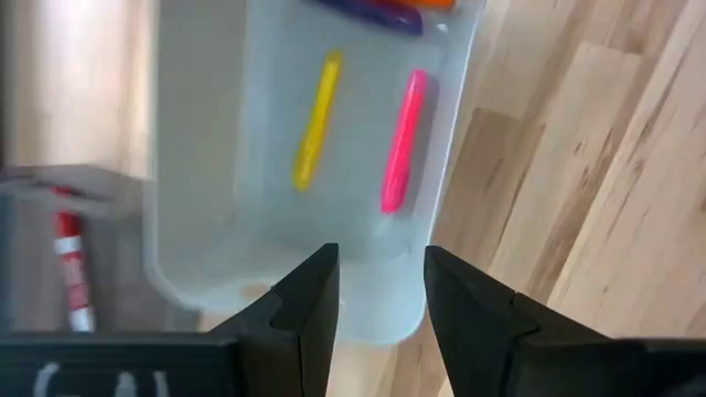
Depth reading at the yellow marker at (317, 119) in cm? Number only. 22.2
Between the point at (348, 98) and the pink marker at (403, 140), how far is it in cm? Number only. 4.2
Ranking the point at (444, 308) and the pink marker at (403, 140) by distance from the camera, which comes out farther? pink marker at (403, 140)
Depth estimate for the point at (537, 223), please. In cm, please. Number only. 22.4
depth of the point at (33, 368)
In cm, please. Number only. 3.5
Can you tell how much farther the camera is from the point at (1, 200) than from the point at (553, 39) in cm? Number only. 6.7
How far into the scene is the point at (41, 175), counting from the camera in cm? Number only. 26.2
